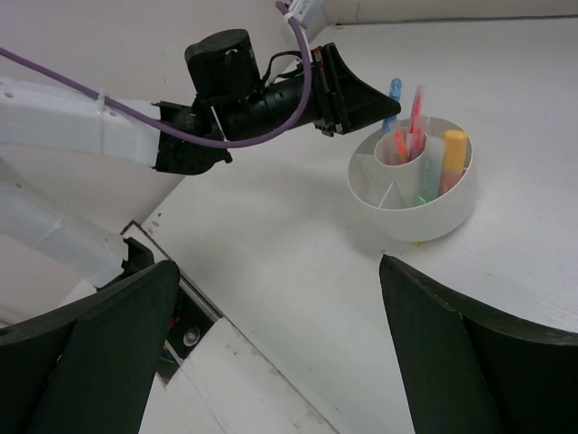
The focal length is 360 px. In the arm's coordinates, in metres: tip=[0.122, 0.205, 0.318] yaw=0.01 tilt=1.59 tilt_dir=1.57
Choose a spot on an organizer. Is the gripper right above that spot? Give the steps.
Organizer: at (384, 187)
Going straight down, the gripper lands at: (425, 416)
Offset right in the picture ≈ 0.025 m (measured in the arm's xy plane; from this camera angle, the point appears left of the landing spot)
Offset up in the picture ≈ 0.233 m
Picture right, in the arm's axes = (cos(yaw), sin(yaw)) = (cos(0.01), sin(0.01)) = (1.000, 0.010)
Picture up, in the arm's axes = (-sin(yaw), cos(yaw)) = (-0.010, 1.000)
Move = offset right * picture right + offset up * picture up = 0.025 * (1.000, 0.010) + 0.233 * (-0.010, 1.000) = (0.023, 0.233) m
Target = tip + move = (0.122, 0.205) + (0.023, 0.233) = (0.145, 0.438) m
Length of the move = sqrt(0.023^2 + 0.233^2) = 0.234 m
Lined up (within 0.02 m)? 0.234 >= 0.02, so no
